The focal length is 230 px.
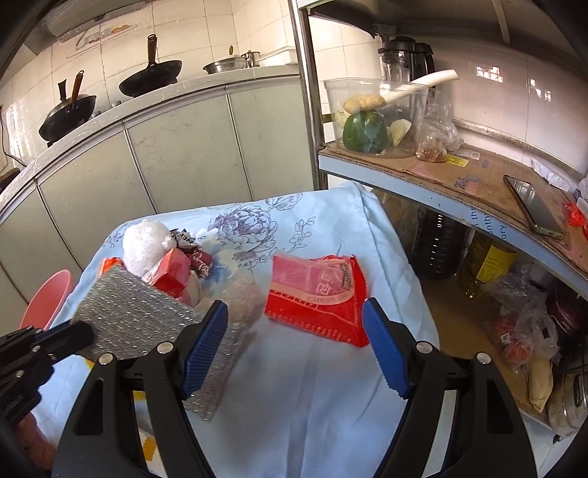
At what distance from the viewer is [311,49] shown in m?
0.340

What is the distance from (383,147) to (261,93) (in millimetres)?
643

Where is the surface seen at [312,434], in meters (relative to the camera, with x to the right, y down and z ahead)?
(0.012, 0.129, 0.112)

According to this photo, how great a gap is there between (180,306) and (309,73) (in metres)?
0.472

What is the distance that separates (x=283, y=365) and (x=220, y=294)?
0.108 meters

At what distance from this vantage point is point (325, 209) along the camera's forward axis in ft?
1.012

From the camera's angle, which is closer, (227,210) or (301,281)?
(301,281)

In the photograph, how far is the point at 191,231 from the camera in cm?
33.8

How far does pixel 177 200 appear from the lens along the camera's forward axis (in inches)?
29.71

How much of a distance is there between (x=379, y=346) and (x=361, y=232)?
192 mm

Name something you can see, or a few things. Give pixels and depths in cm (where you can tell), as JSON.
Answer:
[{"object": "metal shelf rack", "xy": [422, 187], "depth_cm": 31.9}, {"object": "phone", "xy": [533, 207]}, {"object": "red wrapper", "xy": [318, 298], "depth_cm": 16.5}]

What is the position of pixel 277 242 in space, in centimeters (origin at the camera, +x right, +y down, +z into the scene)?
(-2.2, -0.1, 29.1)

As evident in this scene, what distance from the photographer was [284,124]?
90.3cm

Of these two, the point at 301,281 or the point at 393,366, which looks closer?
the point at 393,366

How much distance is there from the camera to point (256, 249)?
284 millimetres

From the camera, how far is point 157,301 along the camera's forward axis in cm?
14.5

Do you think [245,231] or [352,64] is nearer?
[245,231]

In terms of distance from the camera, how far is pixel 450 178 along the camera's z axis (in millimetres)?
296
